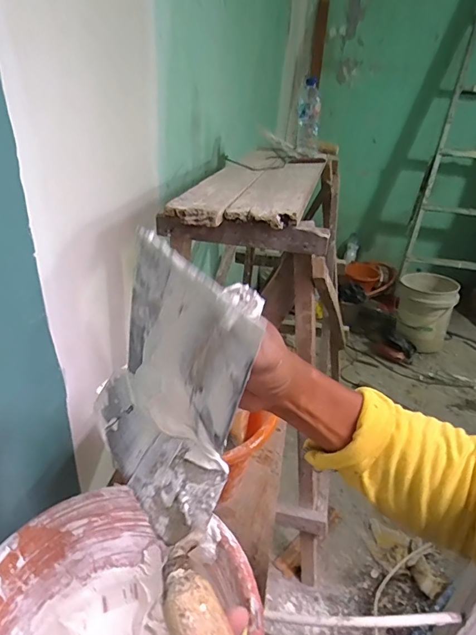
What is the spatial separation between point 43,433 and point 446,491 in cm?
72.1

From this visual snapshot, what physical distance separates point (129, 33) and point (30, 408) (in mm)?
799

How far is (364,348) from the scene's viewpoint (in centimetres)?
252.3

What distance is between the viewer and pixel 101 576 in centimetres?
51.9

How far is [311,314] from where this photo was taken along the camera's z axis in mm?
969

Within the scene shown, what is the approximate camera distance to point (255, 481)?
76.0cm

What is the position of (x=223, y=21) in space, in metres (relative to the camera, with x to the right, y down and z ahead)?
(-0.049, -0.989, 1.428)

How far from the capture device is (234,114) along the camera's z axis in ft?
5.502

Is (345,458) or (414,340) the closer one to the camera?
(345,458)

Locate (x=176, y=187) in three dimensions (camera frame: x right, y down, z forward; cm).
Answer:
(-18.6, -39.0, 128.7)

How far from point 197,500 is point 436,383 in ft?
7.296

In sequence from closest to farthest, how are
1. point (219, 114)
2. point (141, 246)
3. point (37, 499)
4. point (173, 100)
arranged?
point (141, 246), point (37, 499), point (173, 100), point (219, 114)

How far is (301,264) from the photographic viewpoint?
0.912 m

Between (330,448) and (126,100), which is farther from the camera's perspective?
(126,100)

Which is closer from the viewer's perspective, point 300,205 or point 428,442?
point 428,442

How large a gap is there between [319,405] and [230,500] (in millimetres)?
408

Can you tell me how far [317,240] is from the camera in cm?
84.7

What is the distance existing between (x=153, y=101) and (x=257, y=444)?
865 millimetres

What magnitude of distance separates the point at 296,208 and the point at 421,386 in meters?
1.675

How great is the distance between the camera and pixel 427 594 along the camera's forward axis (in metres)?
1.294

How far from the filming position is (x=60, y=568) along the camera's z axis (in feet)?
1.591

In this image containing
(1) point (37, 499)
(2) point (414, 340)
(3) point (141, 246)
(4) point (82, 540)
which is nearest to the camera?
(3) point (141, 246)

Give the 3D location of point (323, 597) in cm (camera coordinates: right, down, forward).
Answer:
(25.5, 84.0, 128.3)
